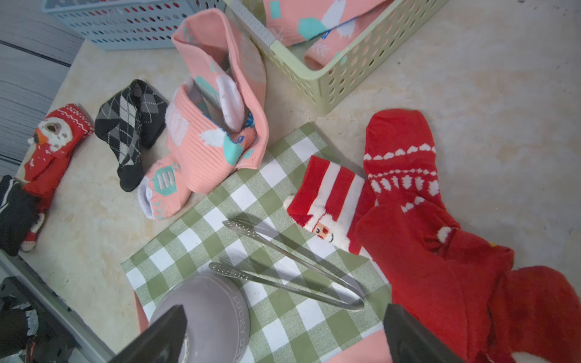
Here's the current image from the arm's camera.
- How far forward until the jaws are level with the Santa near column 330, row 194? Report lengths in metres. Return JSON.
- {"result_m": 0.136}
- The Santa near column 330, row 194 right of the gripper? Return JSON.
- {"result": true}
